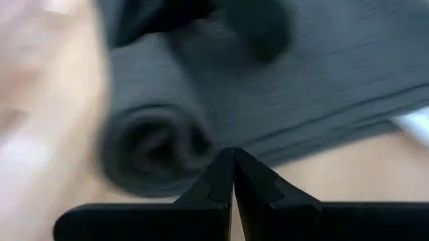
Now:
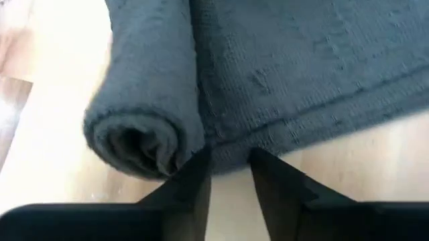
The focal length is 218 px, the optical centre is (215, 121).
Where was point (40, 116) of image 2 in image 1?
[18, 142]
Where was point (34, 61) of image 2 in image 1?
[32, 97]
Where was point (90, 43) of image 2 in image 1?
[82, 91]
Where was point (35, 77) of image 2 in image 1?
[28, 109]
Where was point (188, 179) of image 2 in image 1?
on the gripper
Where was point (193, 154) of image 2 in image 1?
on the gripper
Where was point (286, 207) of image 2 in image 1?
on the gripper
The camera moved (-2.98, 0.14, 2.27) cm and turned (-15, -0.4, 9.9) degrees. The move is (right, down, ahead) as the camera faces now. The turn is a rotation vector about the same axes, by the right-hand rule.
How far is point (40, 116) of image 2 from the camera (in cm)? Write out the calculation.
Match in image 1: (18, 142)
Lens distortion: small
Corrected for the turn = (18, 142) rotated by (15, 0.4, -9.9) degrees = (24, 118)
Disparity in x = 24 - 40 = -16 px
Pixels from centre = 24 - 215 = -191 px
Depth = (focal length × move right - pixels from centre × move ahead) / disparity = (218 × (-2.98) - (-191) × 2.27) / (-16) = (-649.64 - (-433.57)) / (-16) = -216.07 / (-16) = 13.5 cm
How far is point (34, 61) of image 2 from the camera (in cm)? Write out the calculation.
Match in image 1: (32, 97)
Lens distortion: small
Corrected for the turn = (32, 97) rotated by (15, 0.4, -9.9) degrees = (20, 71)
Disparity in x = 20 - 34 = -14 px
Pixels from centre = 20 - 215 = -195 px
Depth = (focal length × move right - pixels from centre × move ahead) / disparity = (218 × (-2.98) - (-195) × 2.27) / (-14) = (-649.64 - (-442.65)) / (-14) = -206.99 / (-14) = 14.8 cm
